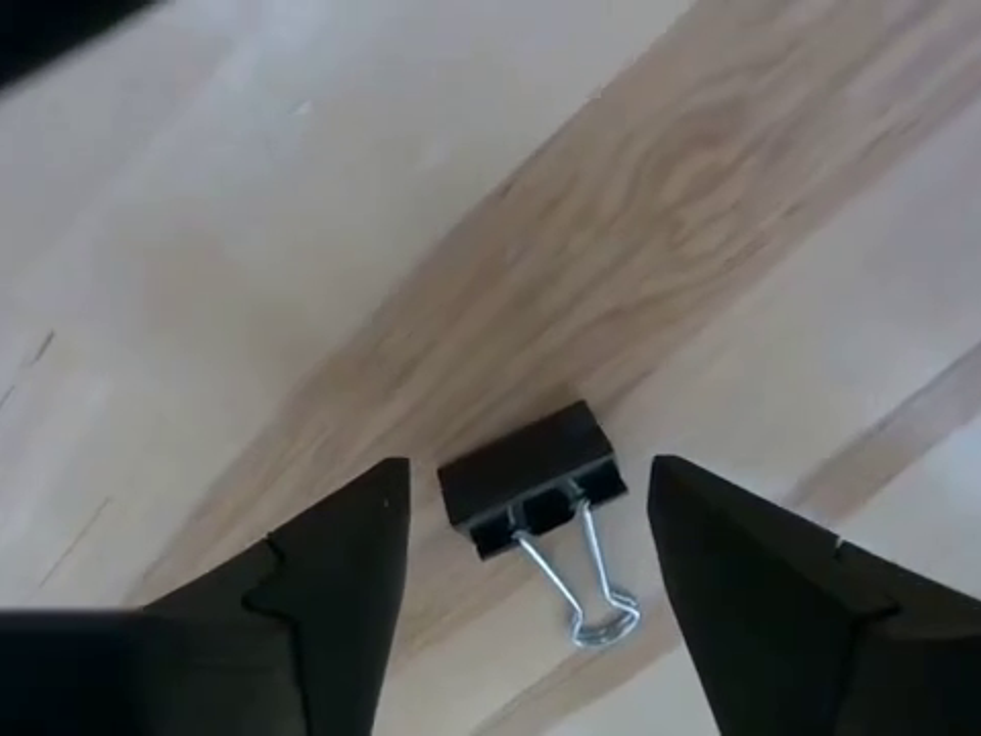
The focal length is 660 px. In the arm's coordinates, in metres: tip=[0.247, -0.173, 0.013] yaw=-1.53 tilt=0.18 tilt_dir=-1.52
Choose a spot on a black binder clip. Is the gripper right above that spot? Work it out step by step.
Black binder clip: pixel (534, 491)
Where the gripper would land: (514, 448)
Offset right in the picture ≈ 0.003 m
Offset up in the picture ≈ -0.006 m
Picture right, in the arm's axes = (cos(yaw), sin(yaw)) = (cos(-1.53), sin(-1.53)) = (0.041, -0.999)
Picture up, in the arm's axes = (-sin(yaw), cos(yaw)) = (0.999, 0.041)
Move = offset right × picture right + offset up × picture up = 0.003 × (0.041, -0.999) + (-0.006) × (0.999, 0.041) = (-0.006, -0.003) m
New position = tip + move = (0.247, -0.173) + (-0.006, -0.003) = (0.241, -0.176) m
Length of the move = √((-0.006)² + (-0.003)²) = 0.007 m
Lined up (within 0.02 m)? 0.007 < 0.02, so yes
